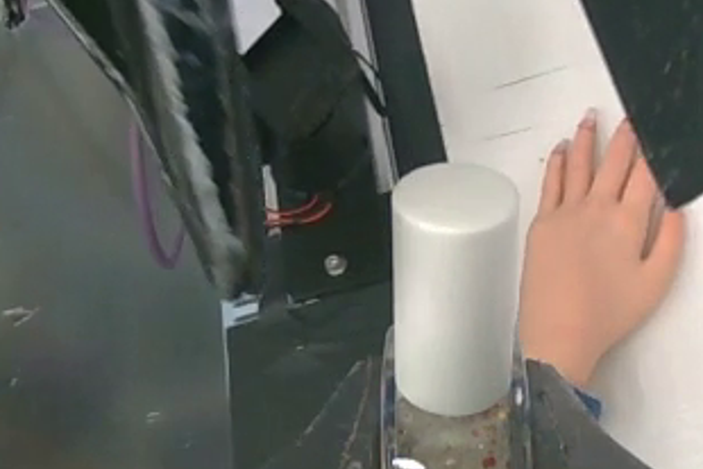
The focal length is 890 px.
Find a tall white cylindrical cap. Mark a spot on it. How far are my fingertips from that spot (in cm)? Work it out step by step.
Where the fingertips would meet: pixel (459, 383), depth ≈ 14.9 cm
Tall white cylindrical cap: pixel (456, 211), depth ≈ 10.4 cm
Forward = object depth − fingertip depth = 10.4 − 14.9 = -4.5 cm
Right of the fingertips ≈ 0.0 cm
Down from the fingertips ≈ -2.5 cm
Distance = √(forward² + right² + down²) = √((-4.5)² + 0.0² + (-2.5)²) = 5.1 cm
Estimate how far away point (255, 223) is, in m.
0.101
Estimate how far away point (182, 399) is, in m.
0.553
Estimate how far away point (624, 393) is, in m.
0.501
